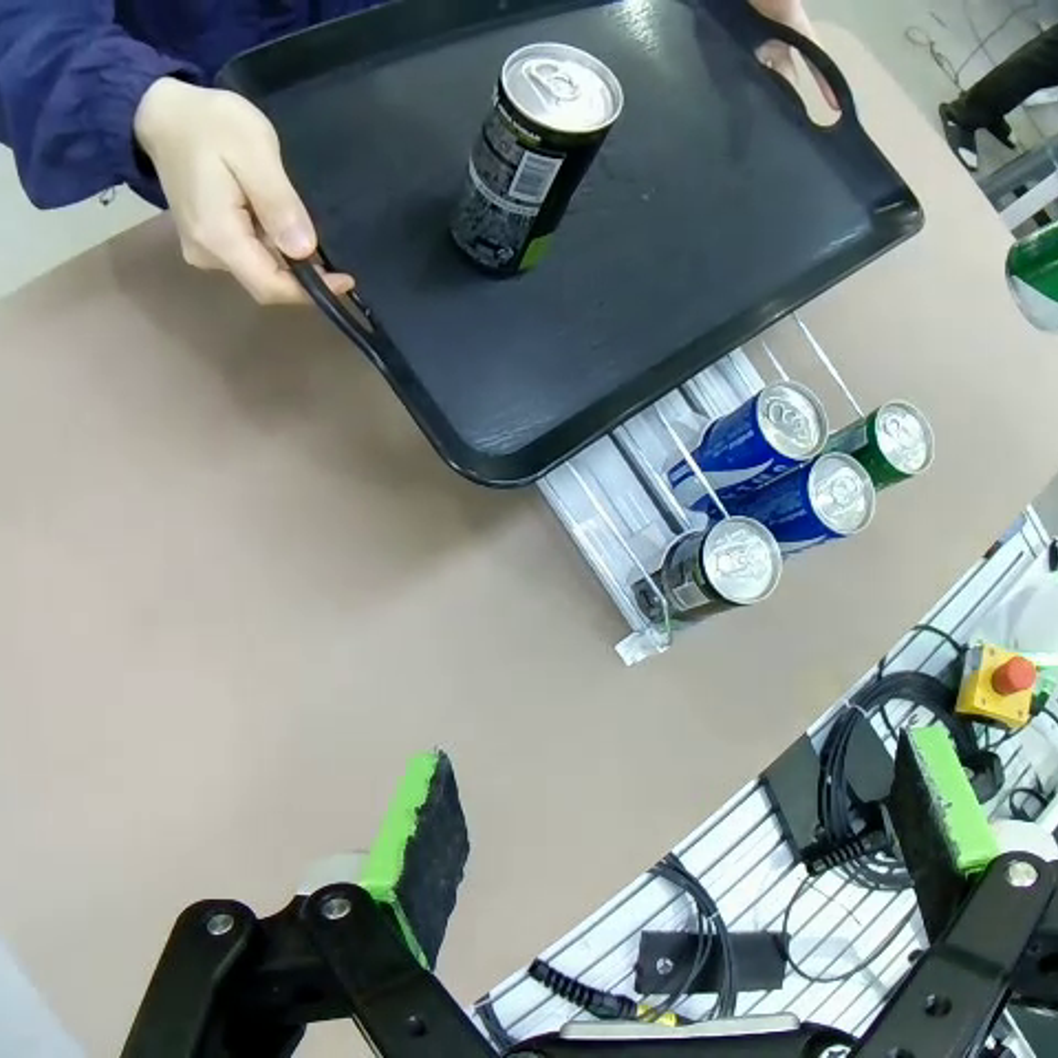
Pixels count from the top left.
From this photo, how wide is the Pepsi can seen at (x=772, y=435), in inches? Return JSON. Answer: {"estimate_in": 2.0}
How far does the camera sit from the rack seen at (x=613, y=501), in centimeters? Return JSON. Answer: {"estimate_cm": 57.2}
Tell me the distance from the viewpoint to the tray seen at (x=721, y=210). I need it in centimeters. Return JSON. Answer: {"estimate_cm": 52.6}
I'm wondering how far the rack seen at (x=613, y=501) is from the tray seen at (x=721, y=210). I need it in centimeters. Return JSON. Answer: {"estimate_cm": 22.2}
